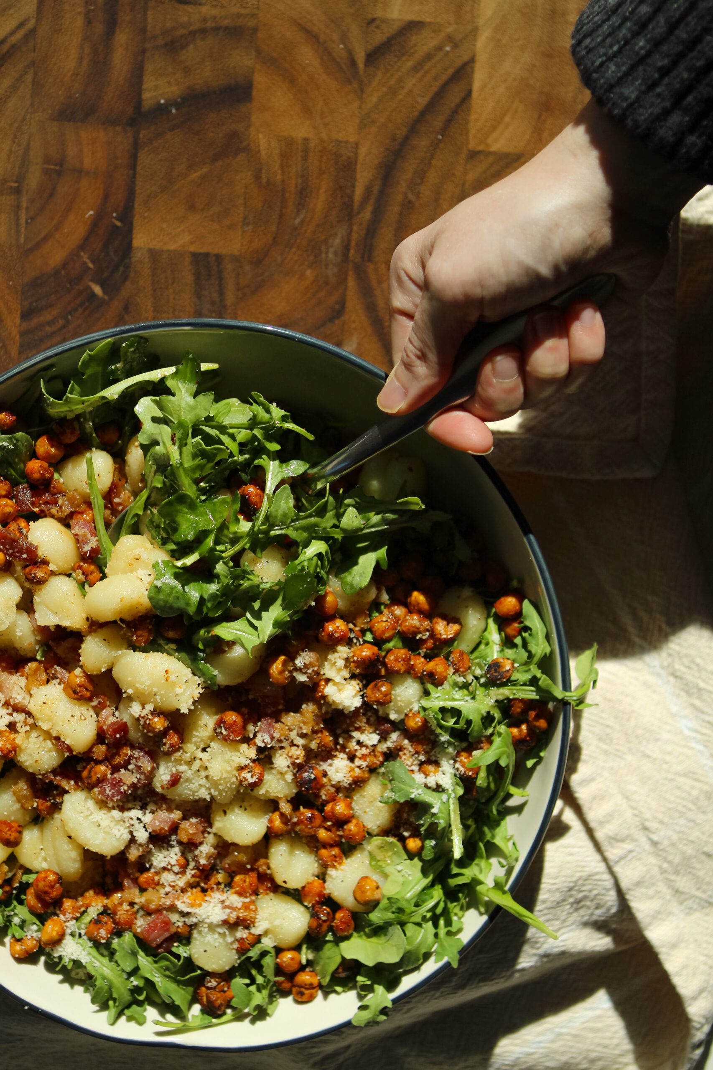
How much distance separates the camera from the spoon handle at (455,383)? 49.0 cm
